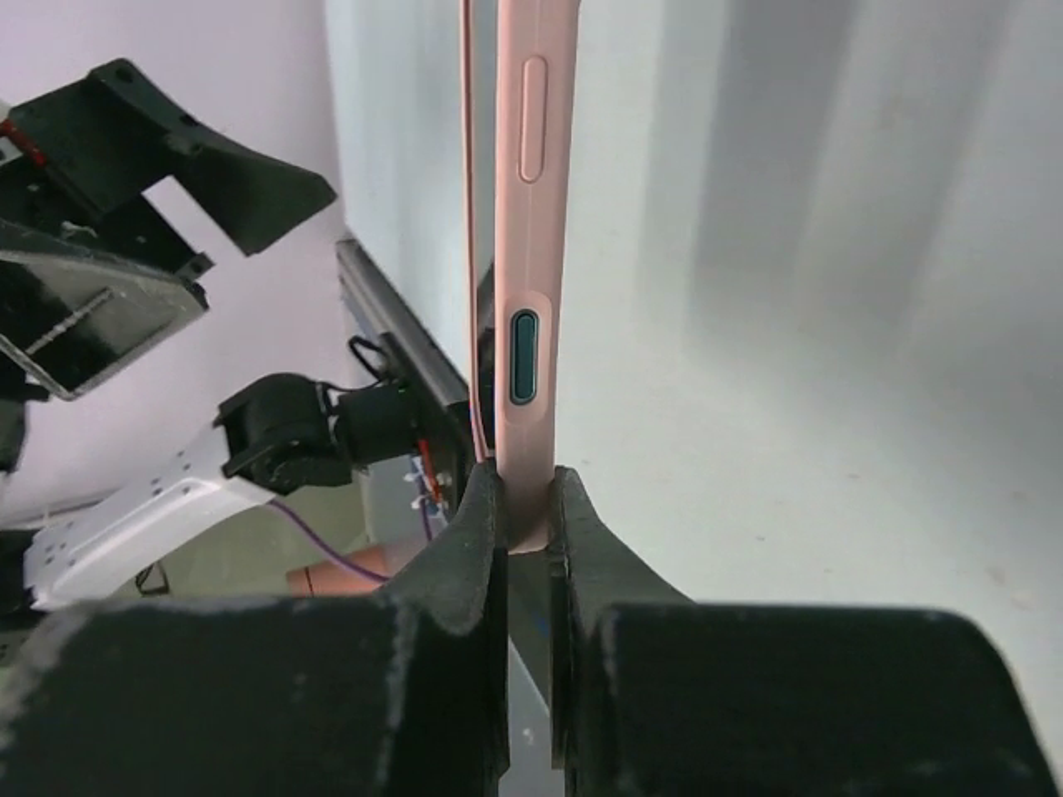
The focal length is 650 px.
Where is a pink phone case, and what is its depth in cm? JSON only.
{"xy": [537, 29], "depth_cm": 9.3}
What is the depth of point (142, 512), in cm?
48.8
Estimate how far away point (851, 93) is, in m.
0.152
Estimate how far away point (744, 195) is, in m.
0.189
